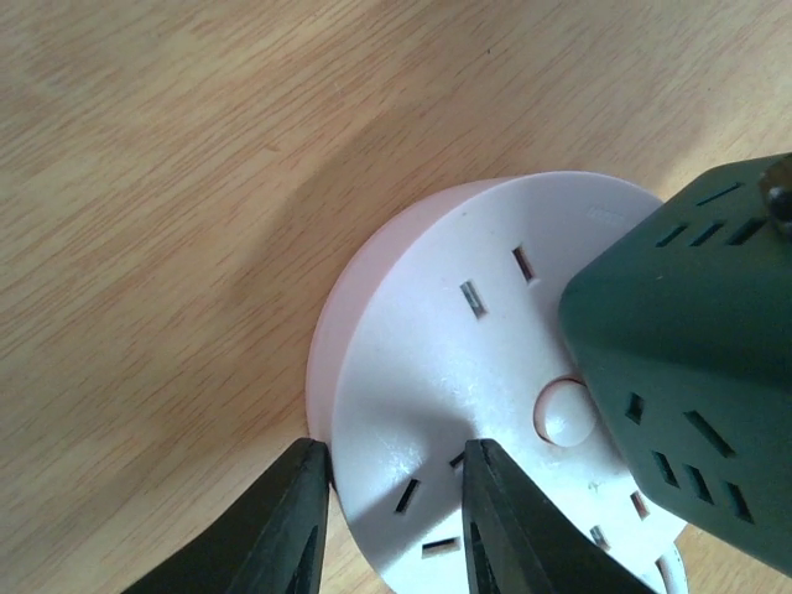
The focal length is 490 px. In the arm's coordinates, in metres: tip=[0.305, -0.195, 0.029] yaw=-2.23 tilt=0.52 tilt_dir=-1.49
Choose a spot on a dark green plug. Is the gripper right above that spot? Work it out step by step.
Dark green plug: at (693, 373)
Spot straight below the gripper: (395, 464)
Gap right in the image ≈ 0.028 m
Gap up in the image ≈ 0.026 m
Image right, in the arm's axes = (cos(yaw), sin(yaw)) = (cos(-2.23), sin(-2.23)) = (-0.612, -0.790)
Image up, in the arm's axes = (-sin(yaw), cos(yaw)) = (0.790, -0.612)
Move = gap right × image right + gap up × image up = 0.028 × (-0.612, -0.790) + 0.026 × (0.790, -0.612) = (0.003, -0.038) m
Target = tip + move = (0.305, -0.195) + (0.003, -0.038) = (0.308, -0.233) m
Distance to move = √(0.003² + (-0.038)²) = 0.038 m
Lined up (within 0.02 m)? 0.038 ≥ 0.02, so no
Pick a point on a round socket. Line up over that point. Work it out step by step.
Round socket: at (458, 359)
Spot straight below the gripper: (395, 464)
Gap right in the image ≈ 0.010 m
Gap up in the image ≈ 0.021 m
Image right, in the arm's axes = (cos(yaw), sin(yaw)) = (cos(-2.23), sin(-2.23)) = (-0.612, -0.790)
Image up, in the arm's axes = (-sin(yaw), cos(yaw)) = (0.790, -0.612)
Move = gap right × image right + gap up × image up = 0.010 × (-0.612, -0.790) + 0.021 × (0.790, -0.612) = (0.010, -0.021) m
Target = tip + move = (0.305, -0.195) + (0.010, -0.021) = (0.315, -0.216) m
Distance to move = √(0.010² + (-0.021)²) = 0.023 m
Lined up before moving (within 0.02 m)? 0.023 ≥ 0.02, so no
